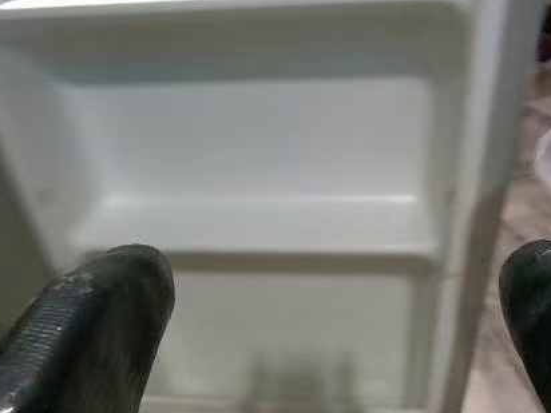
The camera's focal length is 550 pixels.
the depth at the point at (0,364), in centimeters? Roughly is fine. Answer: The camera is 6 cm from the point at (0,364).
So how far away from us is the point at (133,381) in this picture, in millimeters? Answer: The point at (133,381) sits about 85 mm away.
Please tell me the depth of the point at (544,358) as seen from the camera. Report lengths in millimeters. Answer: I'd estimate 84 mm.
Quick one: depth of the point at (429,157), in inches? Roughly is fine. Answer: I'd say 17 in.
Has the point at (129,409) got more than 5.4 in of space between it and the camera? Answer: Nope.
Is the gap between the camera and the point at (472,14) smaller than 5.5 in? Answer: Nope.
